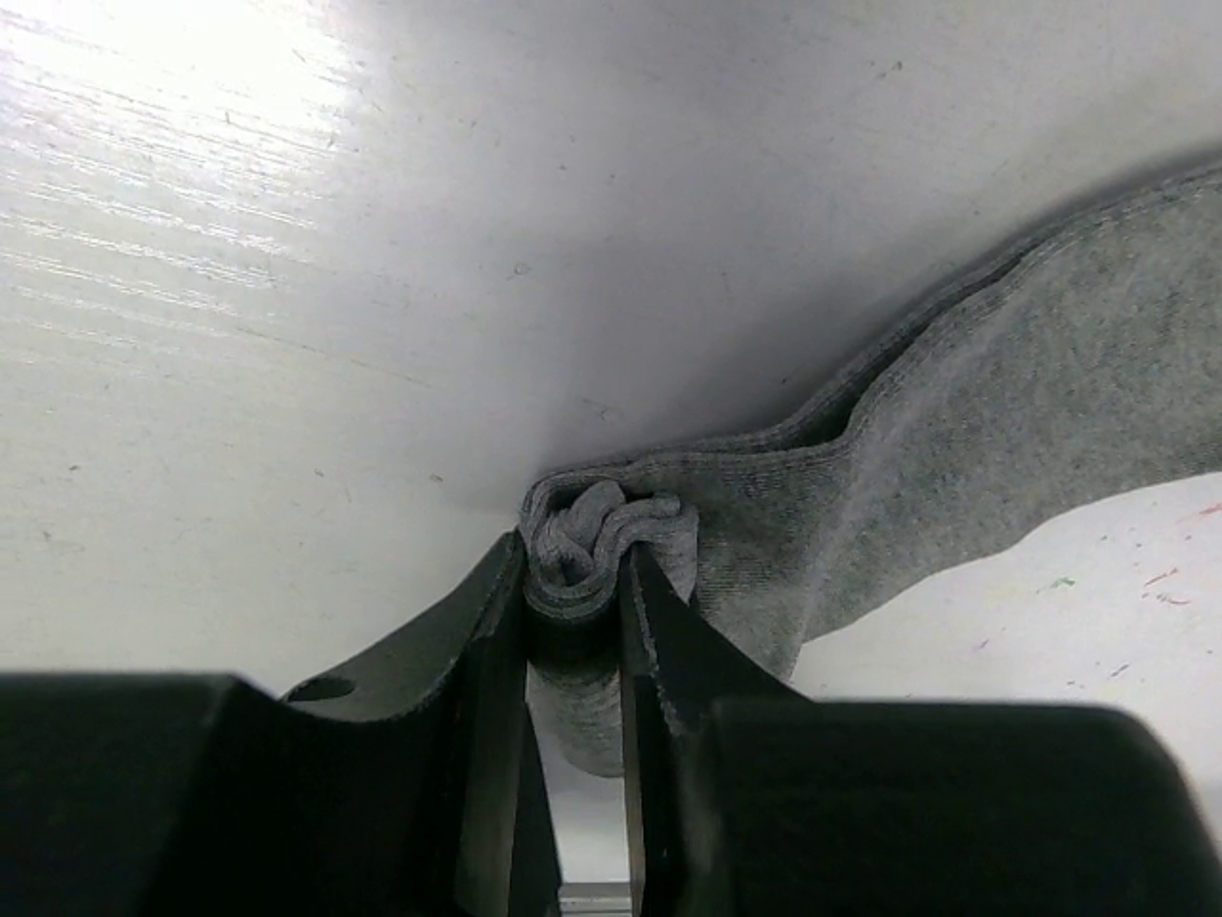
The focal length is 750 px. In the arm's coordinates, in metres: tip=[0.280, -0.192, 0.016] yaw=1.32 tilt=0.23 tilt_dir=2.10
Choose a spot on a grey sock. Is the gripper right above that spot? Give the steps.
Grey sock: pixel (1045, 386)
Spot straight below the gripper: (573, 524)
Error right in the image ~ 0.094 m
Error up in the image ~ 0.026 m
Image right, in the arm's axes = (cos(yaw), sin(yaw)) = (cos(1.32), sin(1.32)) = (0.248, 0.969)
Image up, in the arm's axes = (-sin(yaw), cos(yaw)) = (-0.969, 0.248)
Move = error right * image right + error up * image up = 0.094 * (0.248, 0.969) + 0.026 * (-0.969, 0.248) = (-0.002, 0.098) m
Target = tip + move = (0.280, -0.192) + (-0.002, 0.098) = (0.278, -0.094) m
Distance to move = sqrt((-0.002)**2 + 0.098**2) = 0.098 m
Lined up (within 0.02 m)? 0.098 >= 0.02, so no
